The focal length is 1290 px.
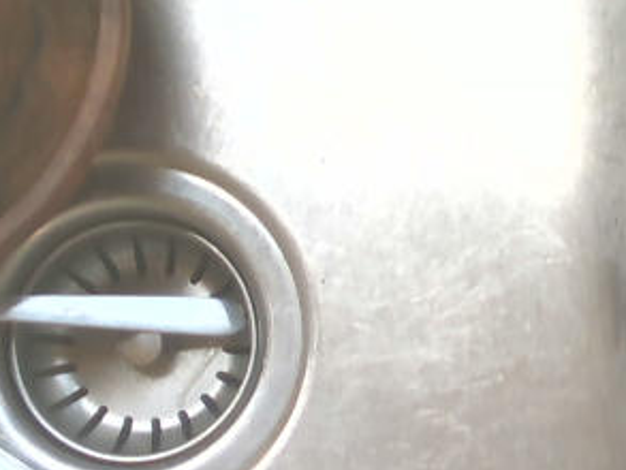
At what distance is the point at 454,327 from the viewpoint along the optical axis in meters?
0.414

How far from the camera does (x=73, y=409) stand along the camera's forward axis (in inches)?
17.30

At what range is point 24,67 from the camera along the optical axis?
0.429m

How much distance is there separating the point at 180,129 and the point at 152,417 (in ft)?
0.316

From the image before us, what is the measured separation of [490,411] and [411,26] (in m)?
0.128

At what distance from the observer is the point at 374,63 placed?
1.400ft

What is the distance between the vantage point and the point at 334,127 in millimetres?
427

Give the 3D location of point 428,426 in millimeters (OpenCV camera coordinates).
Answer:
(37, 61, 412)

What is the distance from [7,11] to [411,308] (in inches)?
6.29

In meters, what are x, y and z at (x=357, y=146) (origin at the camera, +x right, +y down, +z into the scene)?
(0.015, -0.029, 0.425)

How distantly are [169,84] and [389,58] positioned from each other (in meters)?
0.073

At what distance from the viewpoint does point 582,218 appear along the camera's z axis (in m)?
0.410

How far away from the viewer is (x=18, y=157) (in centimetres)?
42.1

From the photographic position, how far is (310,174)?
1.400 ft

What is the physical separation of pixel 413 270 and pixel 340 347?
34 millimetres

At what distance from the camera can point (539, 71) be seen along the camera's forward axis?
1.371 ft

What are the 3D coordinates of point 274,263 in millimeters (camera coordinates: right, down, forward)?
(-13, 10, 431)

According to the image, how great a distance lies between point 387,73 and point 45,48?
10.8cm
